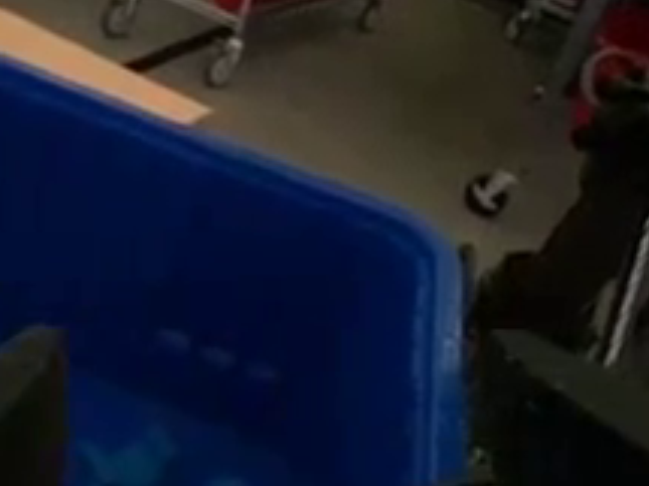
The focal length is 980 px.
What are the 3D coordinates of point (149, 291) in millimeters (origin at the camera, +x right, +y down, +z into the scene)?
(-116, 31, 634)

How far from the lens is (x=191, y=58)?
304.2 cm

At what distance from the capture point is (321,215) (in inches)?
23.48

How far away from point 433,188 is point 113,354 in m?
2.186

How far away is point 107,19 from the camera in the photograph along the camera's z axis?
307.8 centimetres

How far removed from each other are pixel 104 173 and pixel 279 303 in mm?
138

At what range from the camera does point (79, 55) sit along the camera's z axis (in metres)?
1.186

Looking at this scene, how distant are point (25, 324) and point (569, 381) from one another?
0.608m

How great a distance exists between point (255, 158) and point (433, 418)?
0.213m

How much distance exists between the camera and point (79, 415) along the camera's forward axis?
0.638 meters

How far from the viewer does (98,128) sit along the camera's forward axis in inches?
23.20

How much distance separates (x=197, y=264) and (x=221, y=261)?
16 millimetres

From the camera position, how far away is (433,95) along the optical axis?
3.398 m

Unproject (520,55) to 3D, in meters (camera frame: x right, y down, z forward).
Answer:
(0.777, -0.760, 4.050)

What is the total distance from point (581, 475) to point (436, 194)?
2.685 metres

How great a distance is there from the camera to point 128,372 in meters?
0.663

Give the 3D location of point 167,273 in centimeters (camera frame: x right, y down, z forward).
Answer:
(-10.3, 1.9, 62.7)

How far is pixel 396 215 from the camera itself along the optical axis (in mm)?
591
